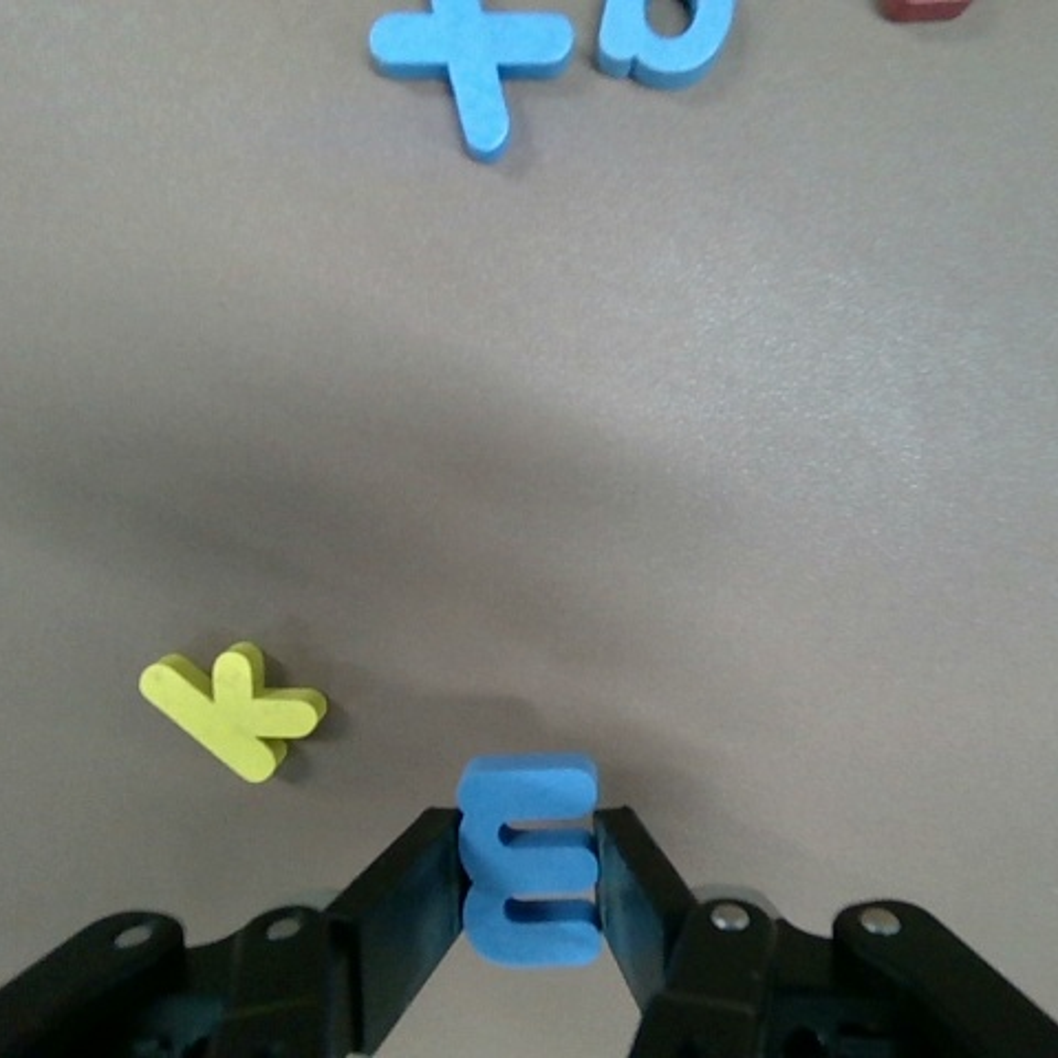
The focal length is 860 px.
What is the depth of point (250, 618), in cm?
17.8
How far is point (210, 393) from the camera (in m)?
0.171
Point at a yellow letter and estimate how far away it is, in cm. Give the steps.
Pixel: (234, 706)
Opposite edges: (196, 739), (264, 657)
Span in pixels = sqrt((264 - 196)^2 + (739 - 657)^2) = 107 px
Physical span: about 2.1 cm
Distance = focal length * physical span / span in pixels = 860 * 2.1 / 107 = 16.9 cm
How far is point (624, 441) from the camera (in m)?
0.174
